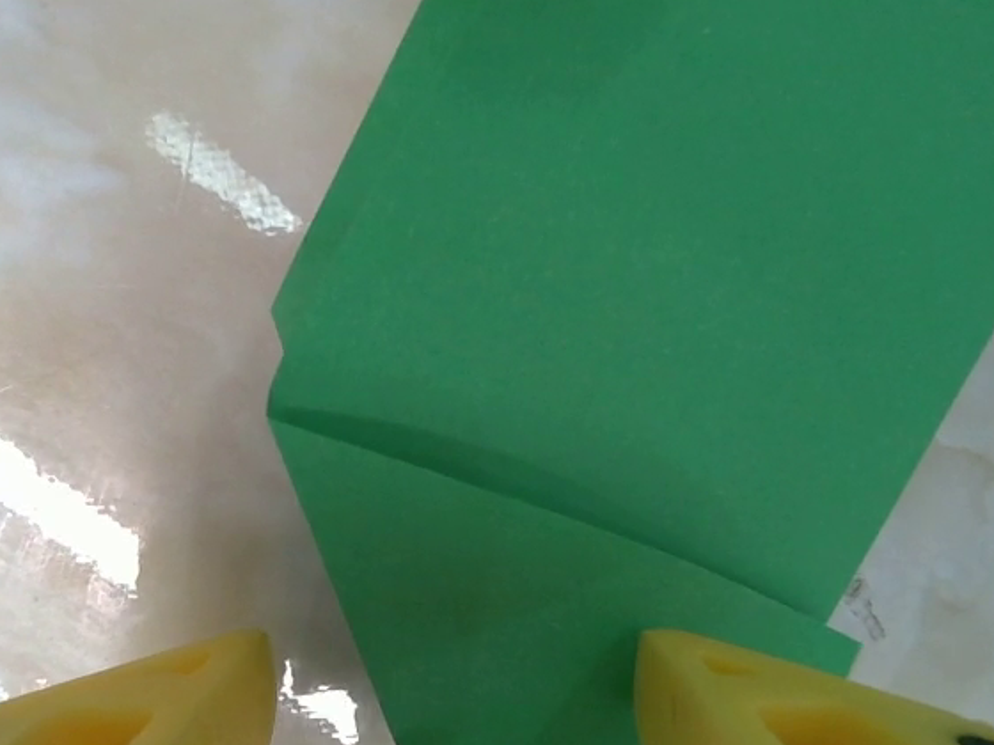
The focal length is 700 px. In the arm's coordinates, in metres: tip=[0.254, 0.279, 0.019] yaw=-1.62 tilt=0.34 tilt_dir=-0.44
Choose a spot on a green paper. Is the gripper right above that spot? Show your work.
Green paper: at (675, 250)
Spot straight below the gripper: (453, 647)
Offset right in the image ~ 0.032 m
Offset up in the image ~ 0.055 m
Image right, in the arm's axes = (cos(yaw), sin(yaw)) = (cos(-1.62), sin(-1.62)) = (-0.049, -0.999)
Image up, in the arm's axes = (-sin(yaw), cos(yaw)) = (0.999, -0.049)
Move = offset right * image right + offset up * image up = 0.032 * (-0.049, -0.999) + 0.055 * (0.999, -0.049) = (0.053, -0.035) m
Target = tip + move = (0.254, 0.279) + (0.053, -0.035) = (0.307, 0.244) m
Length of the move = sqrt(0.053**2 + (-0.035)**2) = 0.064 m
Lined up (within 0.02 m)? 0.064 >= 0.02, so no
